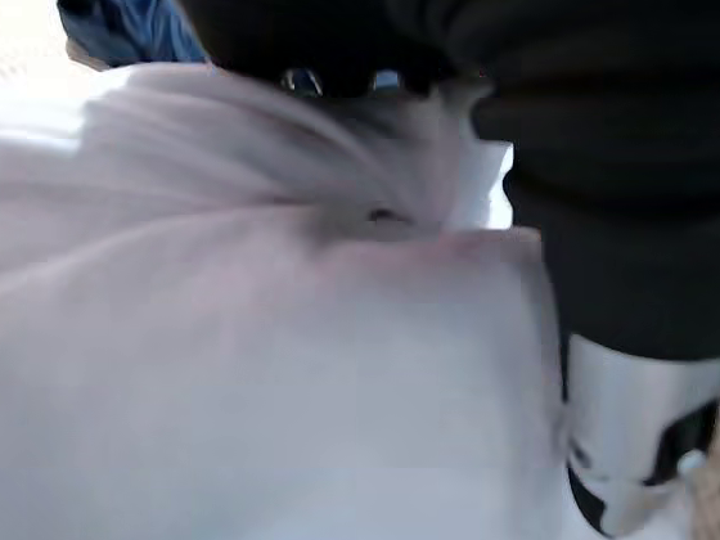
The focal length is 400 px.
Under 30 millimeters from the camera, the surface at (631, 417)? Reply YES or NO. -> NO.
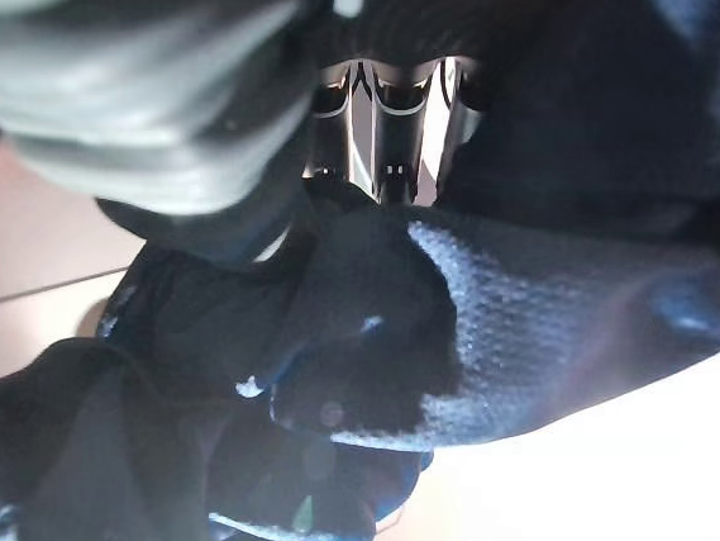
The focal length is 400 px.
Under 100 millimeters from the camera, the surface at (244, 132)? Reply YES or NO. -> YES.
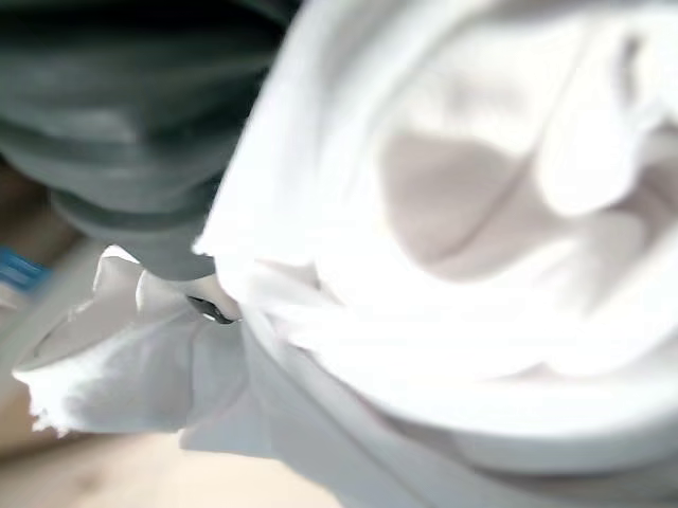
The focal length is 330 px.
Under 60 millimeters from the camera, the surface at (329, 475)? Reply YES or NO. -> NO.
